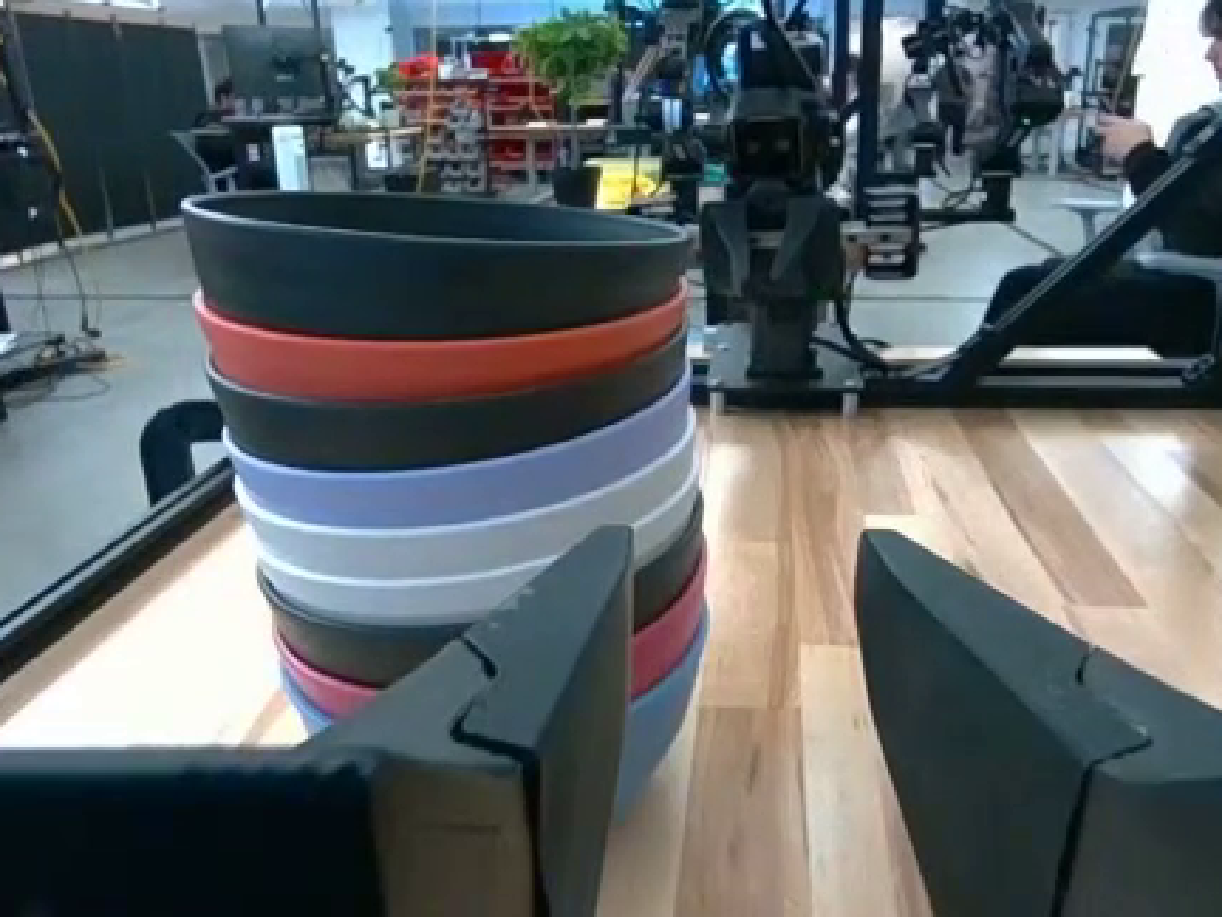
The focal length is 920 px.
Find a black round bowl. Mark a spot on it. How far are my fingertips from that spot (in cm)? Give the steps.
Where the fingertips would meet: pixel (761, 576), depth ≈ 11.0 cm
Black round bowl: pixel (335, 264), depth ≈ 21.8 cm
Ahead = object depth - fingertip depth = 21.8 - 11.0 = 10.8 cm
Right of the fingertips ≈ -9.2 cm
Down from the fingertips ≈ -5.5 cm
Total distance = sqrt(ahead^2 + right^2 + down^2) = sqrt(10.8^2 + (-9.2)^2 + (-5.5)^2) = 15.2 cm
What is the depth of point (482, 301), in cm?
22.6
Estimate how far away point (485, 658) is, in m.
0.07
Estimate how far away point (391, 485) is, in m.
0.24
